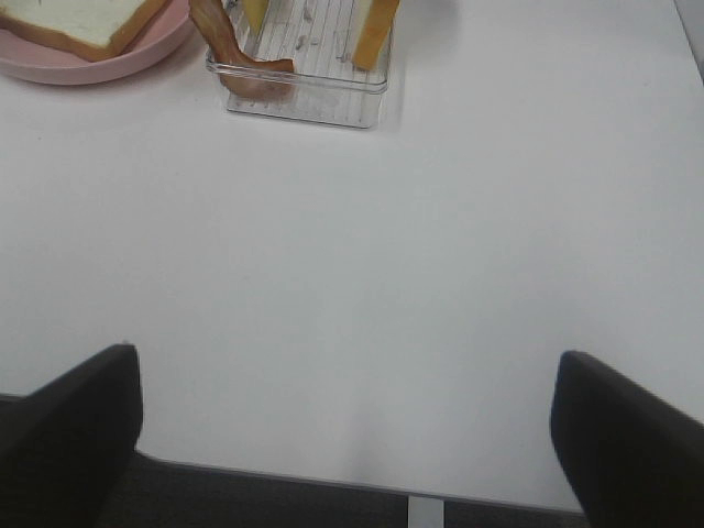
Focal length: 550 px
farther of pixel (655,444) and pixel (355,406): pixel (355,406)
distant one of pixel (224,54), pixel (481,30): pixel (481,30)
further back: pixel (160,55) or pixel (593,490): pixel (160,55)
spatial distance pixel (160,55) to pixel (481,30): 28.1 centimetres
